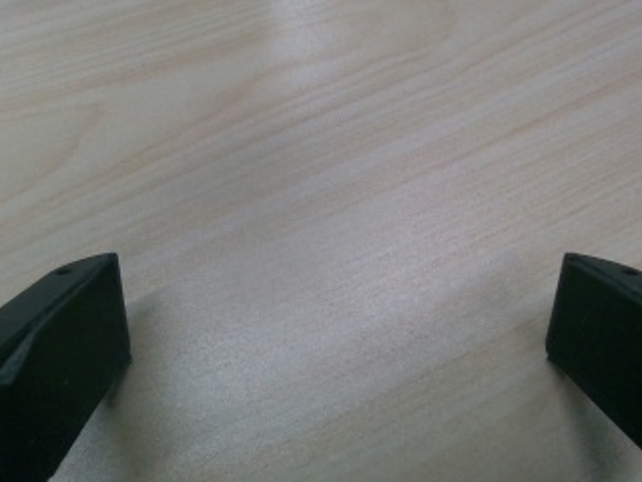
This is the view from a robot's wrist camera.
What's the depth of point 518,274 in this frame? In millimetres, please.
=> 114 mm
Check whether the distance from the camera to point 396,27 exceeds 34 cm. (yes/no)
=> no
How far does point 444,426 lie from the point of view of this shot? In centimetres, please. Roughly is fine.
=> 10 cm
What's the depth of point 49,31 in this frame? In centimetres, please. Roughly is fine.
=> 14 cm
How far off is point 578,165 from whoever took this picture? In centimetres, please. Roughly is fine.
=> 13 cm
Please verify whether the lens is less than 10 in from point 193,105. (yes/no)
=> yes
